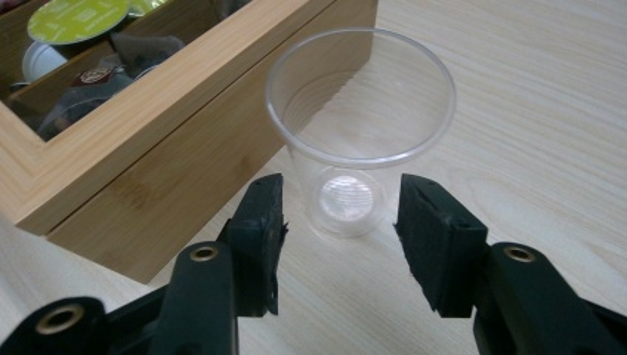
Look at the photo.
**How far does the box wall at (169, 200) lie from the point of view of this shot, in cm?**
Its depth is about 15.7 cm.

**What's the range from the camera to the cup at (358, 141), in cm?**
The depth is 22.3 cm.

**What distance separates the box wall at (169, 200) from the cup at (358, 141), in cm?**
Roughly 12.7 cm.

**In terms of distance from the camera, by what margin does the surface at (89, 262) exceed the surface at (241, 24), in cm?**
The surface at (89, 262) sits 3.1 cm further back.

